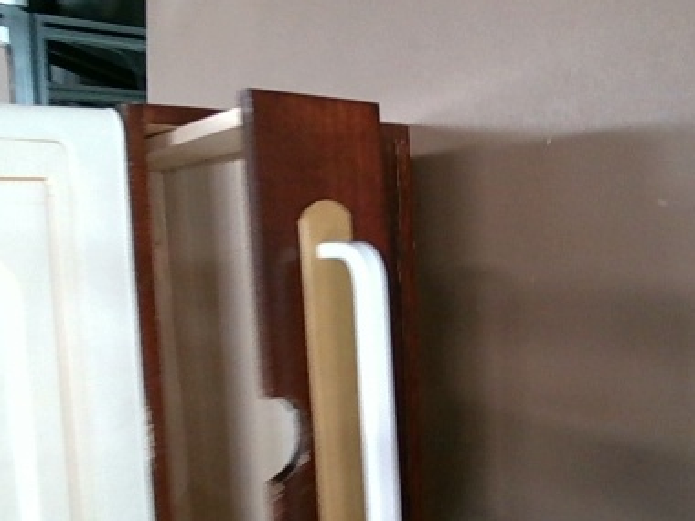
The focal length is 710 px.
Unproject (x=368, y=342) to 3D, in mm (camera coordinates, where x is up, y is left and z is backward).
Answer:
(-39, -10, -331)

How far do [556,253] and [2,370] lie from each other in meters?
0.308

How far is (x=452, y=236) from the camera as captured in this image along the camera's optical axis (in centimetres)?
48.0

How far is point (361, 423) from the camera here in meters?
0.355

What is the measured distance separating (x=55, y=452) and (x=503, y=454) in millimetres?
273

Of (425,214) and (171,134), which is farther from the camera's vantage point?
(425,214)

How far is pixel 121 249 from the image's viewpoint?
15.47 inches

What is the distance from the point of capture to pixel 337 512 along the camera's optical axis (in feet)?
1.146

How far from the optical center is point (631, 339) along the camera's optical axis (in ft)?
1.250

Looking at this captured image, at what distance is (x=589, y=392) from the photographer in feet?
1.327

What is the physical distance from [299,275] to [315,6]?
318 mm

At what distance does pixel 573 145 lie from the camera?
0.402m

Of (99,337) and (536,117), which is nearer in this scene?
(99,337)

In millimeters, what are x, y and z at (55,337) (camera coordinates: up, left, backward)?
(-40, 152, -373)

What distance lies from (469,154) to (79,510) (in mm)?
315

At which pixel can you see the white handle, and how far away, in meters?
(370, 408), 0.335 meters

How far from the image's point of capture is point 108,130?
38.9cm

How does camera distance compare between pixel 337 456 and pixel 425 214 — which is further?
pixel 425 214
